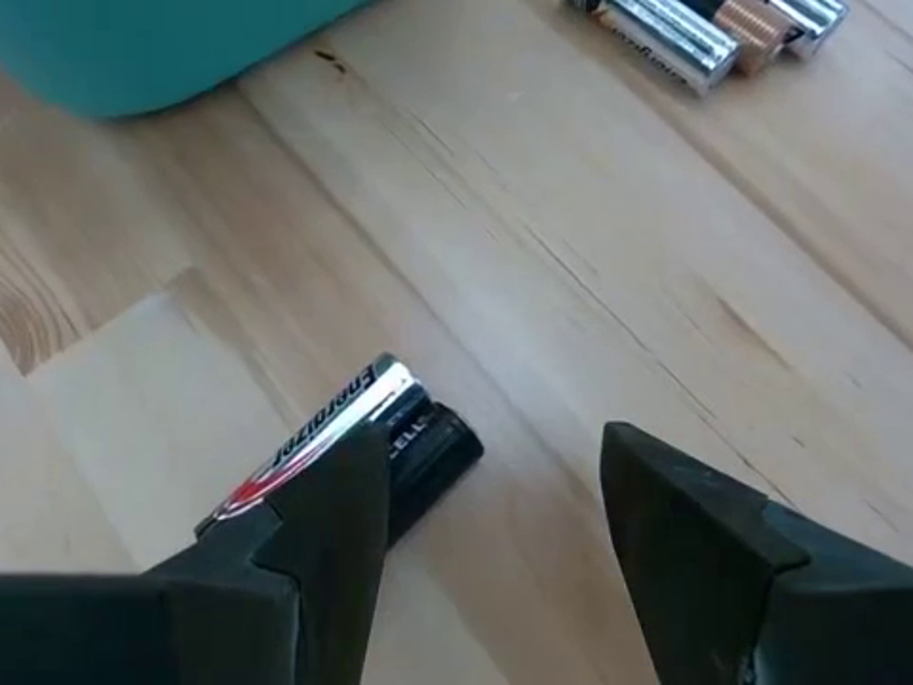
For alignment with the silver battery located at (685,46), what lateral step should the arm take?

5.1 cm right

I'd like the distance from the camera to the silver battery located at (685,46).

About 14.9 cm

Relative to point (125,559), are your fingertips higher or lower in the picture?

Higher

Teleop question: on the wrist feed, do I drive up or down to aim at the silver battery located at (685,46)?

Up

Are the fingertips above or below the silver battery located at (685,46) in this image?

Below

